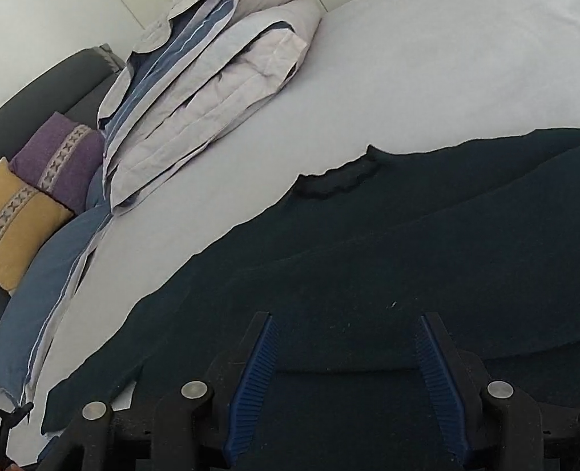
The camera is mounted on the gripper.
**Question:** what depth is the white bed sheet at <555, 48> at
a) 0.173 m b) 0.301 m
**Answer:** b

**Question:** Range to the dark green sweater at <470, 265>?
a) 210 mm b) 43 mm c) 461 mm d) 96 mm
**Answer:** a

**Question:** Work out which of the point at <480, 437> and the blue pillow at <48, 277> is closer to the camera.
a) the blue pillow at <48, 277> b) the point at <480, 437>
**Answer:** b

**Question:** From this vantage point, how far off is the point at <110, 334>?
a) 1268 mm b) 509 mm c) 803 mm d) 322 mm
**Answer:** b

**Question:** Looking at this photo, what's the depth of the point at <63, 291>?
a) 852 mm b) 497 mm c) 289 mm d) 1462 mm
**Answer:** a

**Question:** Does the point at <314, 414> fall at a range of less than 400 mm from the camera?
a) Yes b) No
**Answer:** a

